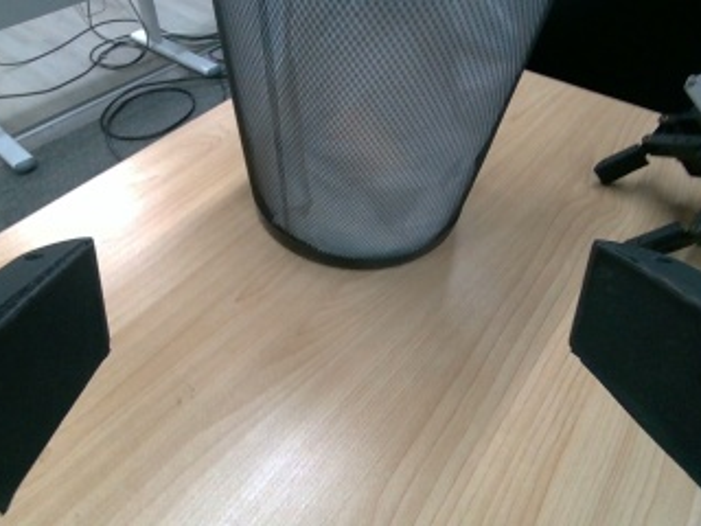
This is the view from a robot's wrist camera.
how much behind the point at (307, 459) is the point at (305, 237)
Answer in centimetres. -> About 8.8 cm
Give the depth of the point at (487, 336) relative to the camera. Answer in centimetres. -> About 35.0 cm
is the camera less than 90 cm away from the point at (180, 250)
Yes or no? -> Yes
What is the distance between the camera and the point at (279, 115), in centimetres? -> About 29.0 cm
